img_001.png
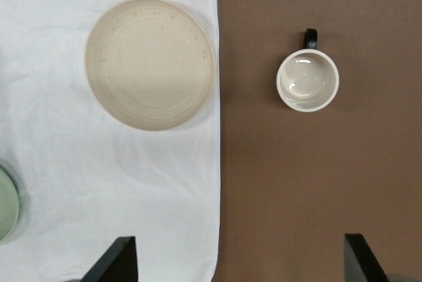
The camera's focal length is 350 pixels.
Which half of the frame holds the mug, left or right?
Right
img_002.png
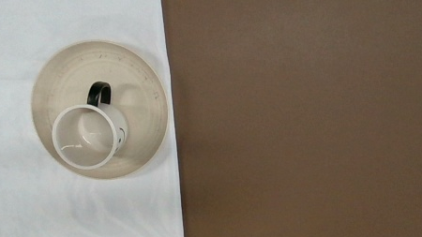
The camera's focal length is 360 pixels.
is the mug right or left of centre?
Left
